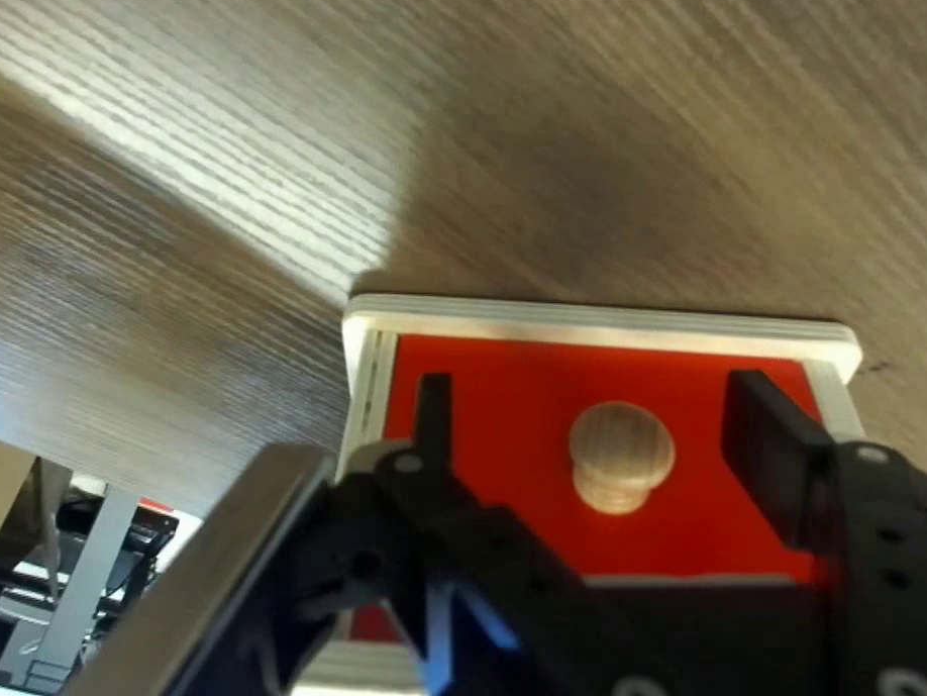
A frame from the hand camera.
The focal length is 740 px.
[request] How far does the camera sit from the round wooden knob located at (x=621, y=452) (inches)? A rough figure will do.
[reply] That's 7in.
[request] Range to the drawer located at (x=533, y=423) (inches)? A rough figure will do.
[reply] Depth: 8in.
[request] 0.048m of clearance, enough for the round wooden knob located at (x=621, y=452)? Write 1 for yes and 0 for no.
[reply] 1
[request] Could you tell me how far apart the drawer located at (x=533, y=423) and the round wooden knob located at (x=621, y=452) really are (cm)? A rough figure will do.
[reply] Roughly 3cm.
